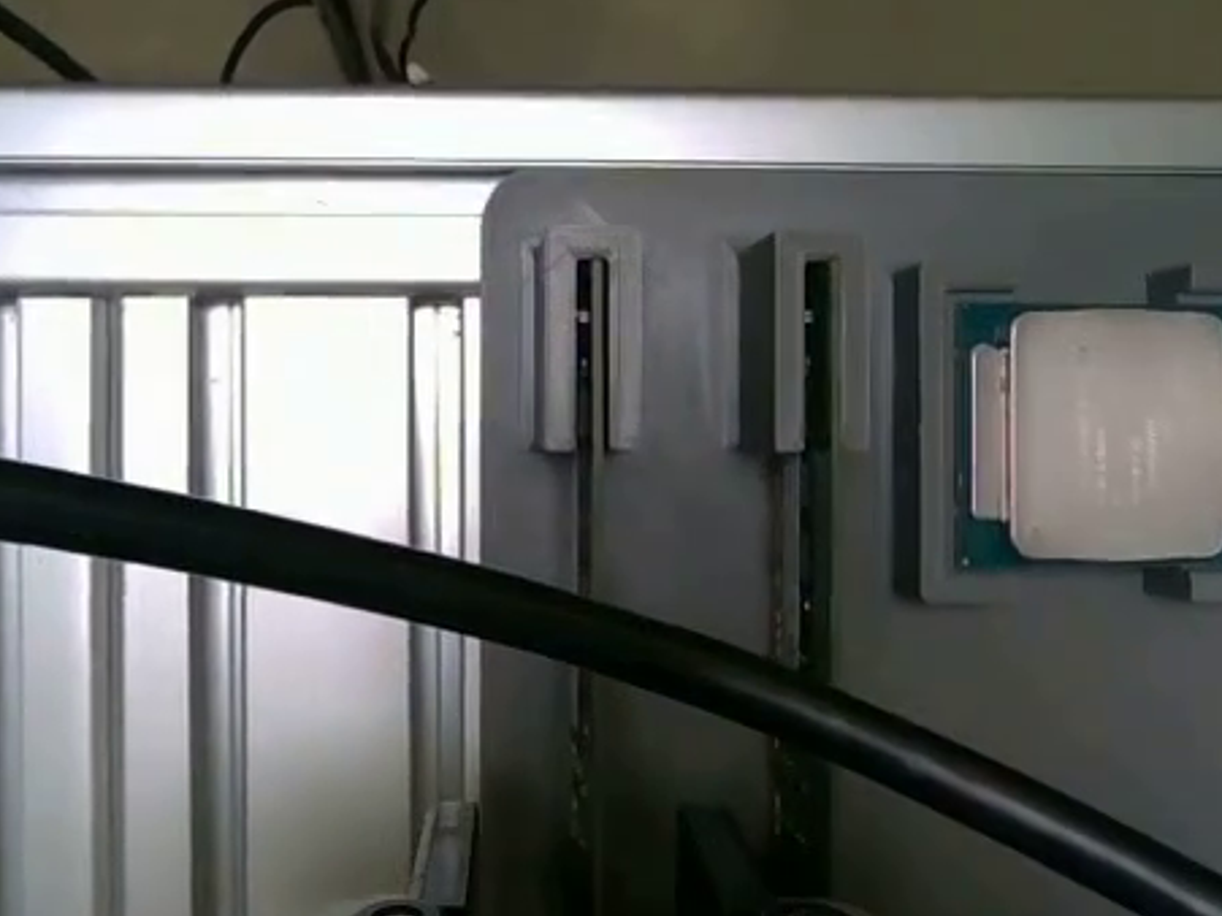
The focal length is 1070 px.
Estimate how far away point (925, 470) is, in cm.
18.0
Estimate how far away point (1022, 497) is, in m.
0.177
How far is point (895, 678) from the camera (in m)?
0.189
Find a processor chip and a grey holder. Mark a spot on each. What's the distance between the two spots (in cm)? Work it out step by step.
Processor chip: at (1112, 434), depth ≈ 17.7 cm
Grey holder: at (1071, 708), depth ≈ 19.0 cm
Difference in the image plane ≈ 4.9 cm
Depth difference = 19.0 - 17.7 = 1.3 cm
Total distance = sqrt(difference in the image plane^2 + depth difference^2) = sqrt(4.9^2 + 1.3^2) = 5.1 cm
